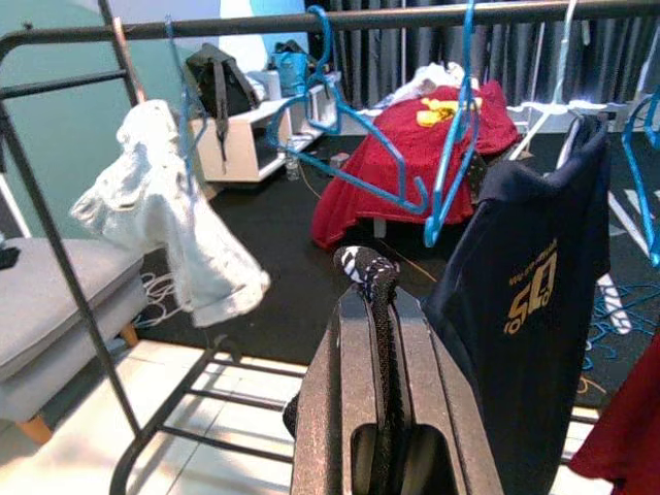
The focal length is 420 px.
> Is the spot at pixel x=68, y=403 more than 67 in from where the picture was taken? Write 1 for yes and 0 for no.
0
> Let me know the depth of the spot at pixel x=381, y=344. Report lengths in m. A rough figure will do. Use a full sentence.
The depth of the spot at pixel x=381, y=344 is 0.08 m.
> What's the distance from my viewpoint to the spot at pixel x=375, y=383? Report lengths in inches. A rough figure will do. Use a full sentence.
In this image, the depth of the spot at pixel x=375, y=383 is roughly 3 in.
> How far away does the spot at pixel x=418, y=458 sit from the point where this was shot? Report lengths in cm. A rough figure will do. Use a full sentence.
Along the camera's viewing axis, the spot at pixel x=418, y=458 is 7 cm out.
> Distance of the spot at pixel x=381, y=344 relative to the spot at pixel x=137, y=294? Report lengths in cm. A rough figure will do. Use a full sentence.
The distance from the spot at pixel x=137, y=294 to the spot at pixel x=381, y=344 is 129 cm.
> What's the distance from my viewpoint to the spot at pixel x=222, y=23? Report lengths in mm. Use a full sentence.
Along the camera's viewing axis, the spot at pixel x=222, y=23 is 459 mm out.
